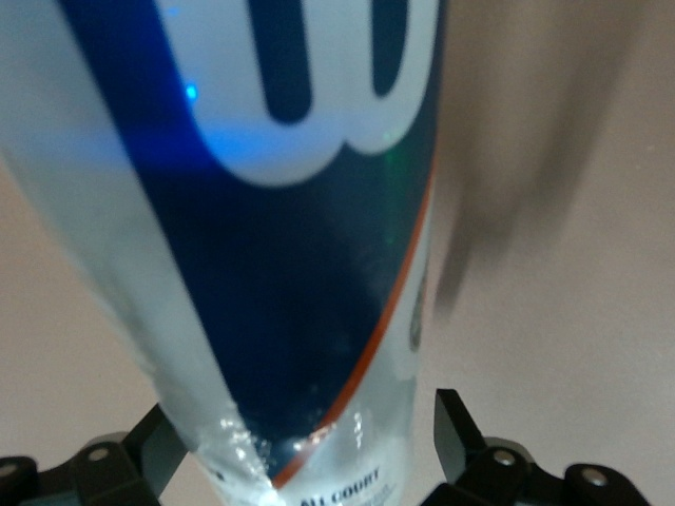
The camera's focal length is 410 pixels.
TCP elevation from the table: 2.6 centimeters
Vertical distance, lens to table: 11.3 centimeters
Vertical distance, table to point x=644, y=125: 0.0 centimeters
